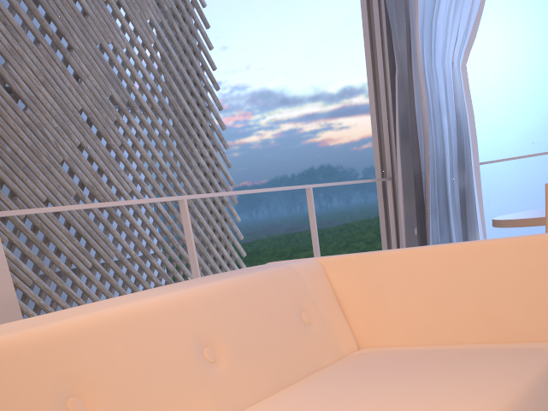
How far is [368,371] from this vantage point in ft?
3.04

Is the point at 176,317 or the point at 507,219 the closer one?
the point at 176,317

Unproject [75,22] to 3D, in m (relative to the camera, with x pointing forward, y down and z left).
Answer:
(3.99, -0.78, 0.93)

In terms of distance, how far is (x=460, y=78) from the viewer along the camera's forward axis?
2514mm

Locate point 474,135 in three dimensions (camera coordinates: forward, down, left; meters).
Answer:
(2.51, -0.21, -0.65)

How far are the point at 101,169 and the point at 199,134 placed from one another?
1.05 m

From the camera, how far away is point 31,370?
67cm

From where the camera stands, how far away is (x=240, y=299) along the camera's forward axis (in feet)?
3.18

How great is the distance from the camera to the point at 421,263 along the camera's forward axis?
3.61 feet

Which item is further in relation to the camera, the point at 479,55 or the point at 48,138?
the point at 479,55

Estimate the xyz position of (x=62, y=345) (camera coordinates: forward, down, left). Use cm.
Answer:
(71, 13, 21)

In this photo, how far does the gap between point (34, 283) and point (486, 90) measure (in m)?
6.53

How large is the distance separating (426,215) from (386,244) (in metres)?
0.18

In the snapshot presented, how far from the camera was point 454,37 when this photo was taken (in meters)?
2.53

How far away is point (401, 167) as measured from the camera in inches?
98.1

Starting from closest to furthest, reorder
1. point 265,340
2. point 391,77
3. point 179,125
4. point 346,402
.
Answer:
point 346,402 → point 265,340 → point 391,77 → point 179,125

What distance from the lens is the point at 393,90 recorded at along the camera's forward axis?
2.65 m

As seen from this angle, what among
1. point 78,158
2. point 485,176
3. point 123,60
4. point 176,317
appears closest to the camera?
point 176,317

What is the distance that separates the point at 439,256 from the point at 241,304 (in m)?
0.32

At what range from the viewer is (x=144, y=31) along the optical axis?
4.51 metres

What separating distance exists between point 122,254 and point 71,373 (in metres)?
3.40

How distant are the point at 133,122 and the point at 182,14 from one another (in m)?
0.95
